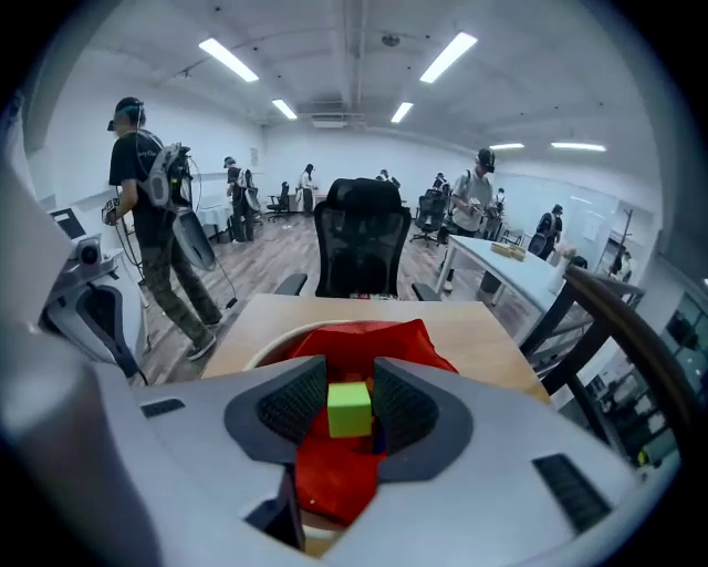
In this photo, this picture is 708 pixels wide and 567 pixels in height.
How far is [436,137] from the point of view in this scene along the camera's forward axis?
3.77 m

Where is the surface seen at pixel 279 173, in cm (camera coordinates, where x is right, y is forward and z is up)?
(-219.8, 449.4, 327.3)

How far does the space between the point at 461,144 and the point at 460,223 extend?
15.529 feet

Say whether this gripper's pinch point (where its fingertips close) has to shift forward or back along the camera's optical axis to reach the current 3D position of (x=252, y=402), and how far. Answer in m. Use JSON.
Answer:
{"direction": "back", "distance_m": 0.058}

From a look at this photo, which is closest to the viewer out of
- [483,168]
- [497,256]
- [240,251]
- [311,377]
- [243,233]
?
[311,377]

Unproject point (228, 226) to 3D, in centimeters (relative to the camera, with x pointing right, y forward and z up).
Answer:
(-259.4, 303.4, 110.5)

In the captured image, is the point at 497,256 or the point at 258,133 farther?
the point at 258,133

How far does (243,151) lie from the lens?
3.44 meters

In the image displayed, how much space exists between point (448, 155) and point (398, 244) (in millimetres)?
5458

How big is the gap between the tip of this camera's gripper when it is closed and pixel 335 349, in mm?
43

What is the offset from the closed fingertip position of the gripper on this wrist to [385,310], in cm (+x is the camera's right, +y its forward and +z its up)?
(11.1, 37.1, -4.2)

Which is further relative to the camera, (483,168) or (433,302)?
(483,168)

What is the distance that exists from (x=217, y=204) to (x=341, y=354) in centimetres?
454.6

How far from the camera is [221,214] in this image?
9.097 feet

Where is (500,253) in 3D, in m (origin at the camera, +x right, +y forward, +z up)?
(1.171, 1.031, 0.195)

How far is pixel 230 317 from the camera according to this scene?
4.579ft

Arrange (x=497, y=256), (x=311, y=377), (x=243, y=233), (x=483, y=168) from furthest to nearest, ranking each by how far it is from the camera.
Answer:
1. (x=243, y=233)
2. (x=483, y=168)
3. (x=497, y=256)
4. (x=311, y=377)

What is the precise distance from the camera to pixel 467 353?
0.34 metres

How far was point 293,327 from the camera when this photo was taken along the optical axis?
405 millimetres

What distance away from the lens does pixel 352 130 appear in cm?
393.9

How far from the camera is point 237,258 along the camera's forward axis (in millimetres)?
2438

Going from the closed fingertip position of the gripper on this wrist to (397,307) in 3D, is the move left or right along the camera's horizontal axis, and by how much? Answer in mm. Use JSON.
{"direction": "right", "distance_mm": 152}

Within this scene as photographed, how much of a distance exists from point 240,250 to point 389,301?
3118mm

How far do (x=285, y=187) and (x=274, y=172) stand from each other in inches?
30.81

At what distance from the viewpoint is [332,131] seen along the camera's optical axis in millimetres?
3974

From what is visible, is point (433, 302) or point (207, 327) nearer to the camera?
point (433, 302)

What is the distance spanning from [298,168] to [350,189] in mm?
4959
